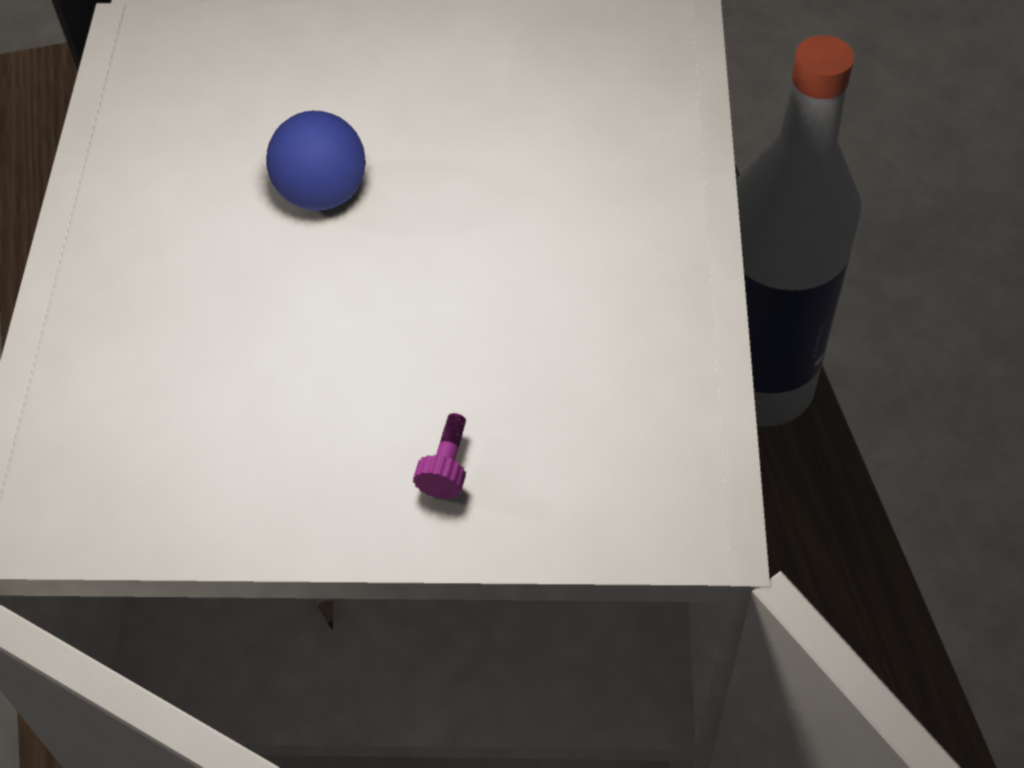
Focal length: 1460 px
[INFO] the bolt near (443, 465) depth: 54.8 cm.
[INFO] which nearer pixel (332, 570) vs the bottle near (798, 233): Pixel (332, 570).
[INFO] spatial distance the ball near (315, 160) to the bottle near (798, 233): 33.1 cm.
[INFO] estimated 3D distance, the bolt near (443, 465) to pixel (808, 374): 46.4 cm.
